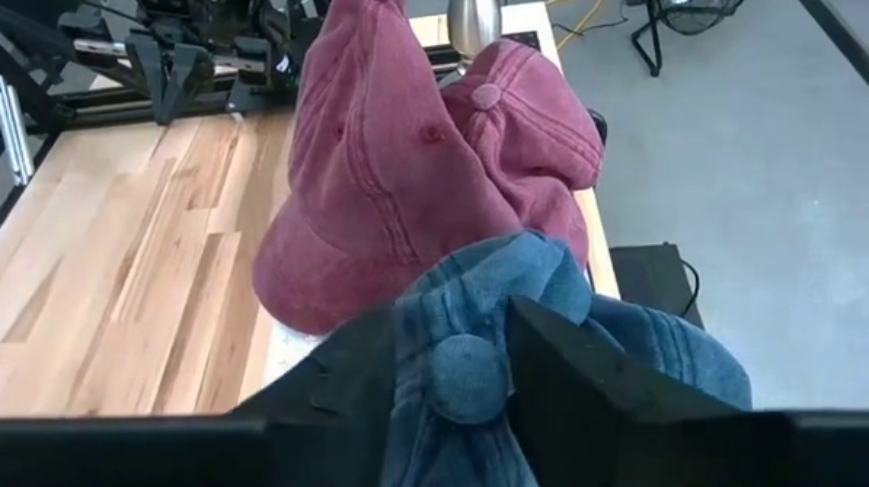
1. Should the end effector go left or right so it's aligned with the hat located at (x=408, y=189)?
A) left
B) right
A
2. If I'm looking through this camera, how far away is the hat located at (x=408, y=189)?
A) 14.1 cm
B) 21.6 cm
B
